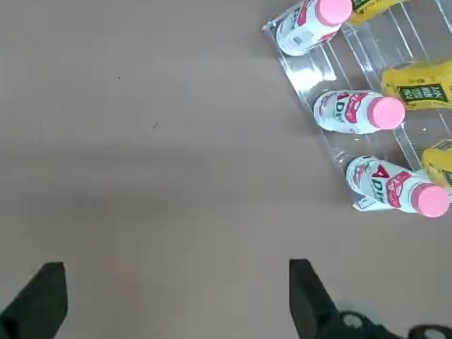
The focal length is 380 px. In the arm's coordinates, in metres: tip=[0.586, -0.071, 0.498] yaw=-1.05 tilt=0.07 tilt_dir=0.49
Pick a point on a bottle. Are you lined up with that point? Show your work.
Bottle: at (358, 113)
Spot straight below the gripper: (197, 150)
Offset right in the picture ≈ 0.207 m
Offset up in the picture ≈ 0.060 m
Picture right, in the arm's axes = (cos(yaw), sin(yaw)) = (cos(-1.05), sin(-1.05)) = (0.498, -0.867)
Picture up, in the arm's axes = (-sin(yaw), cos(yaw)) = (0.867, 0.498)
Move = offset right * picture right + offset up * picture up = 0.207 * (0.498, -0.867) + 0.060 * (0.867, 0.498) = (0.155, -0.150) m
Target = tip + move = (0.586, -0.071) + (0.155, -0.150) = (0.741, -0.221) m
Length of the move = sqrt(0.155^2 + (-0.150)^2) = 0.216 m
Lined up (within 0.02 m)? 0.216 >= 0.02, so no
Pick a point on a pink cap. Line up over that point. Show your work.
Pink cap: at (334, 6)
Spot straight below the gripper: (197, 150)
Offset right in the picture ≈ 0.163 m
Offset up in the picture ≈ 0.184 m
Picture right, in the arm's axes = (cos(yaw), sin(yaw)) = (cos(-1.05), sin(-1.05)) = (0.498, -0.867)
Picture up, in the arm's axes = (-sin(yaw), cos(yaw)) = (0.867, 0.498)
Move = offset right * picture right + offset up * picture up = 0.163 * (0.498, -0.867) + 0.184 * (0.867, 0.498) = (0.241, -0.050) m
Target = tip + move = (0.586, -0.071) + (0.241, -0.050) = (0.827, -0.121) m
Length of the move = sqrt(0.241^2 + (-0.050)^2) = 0.246 m
Lined up before moving (within 0.02 m)? 0.246 >= 0.02, so no
